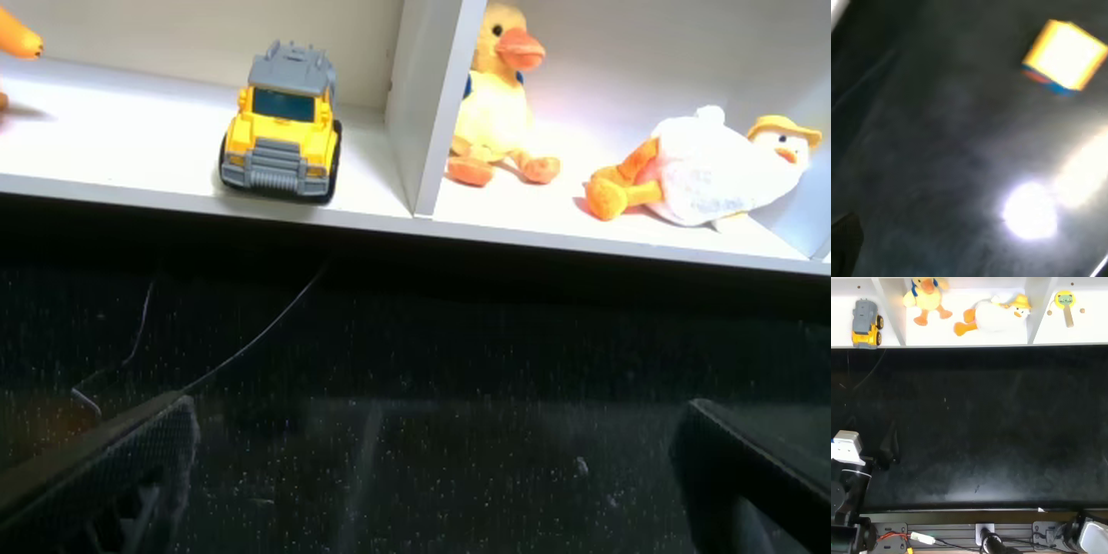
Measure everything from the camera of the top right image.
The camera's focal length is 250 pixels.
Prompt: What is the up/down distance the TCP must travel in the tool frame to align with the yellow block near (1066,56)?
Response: 3.2 cm up

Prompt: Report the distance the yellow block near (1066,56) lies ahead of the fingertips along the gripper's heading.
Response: 17.5 cm

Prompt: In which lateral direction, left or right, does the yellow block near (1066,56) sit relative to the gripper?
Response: right

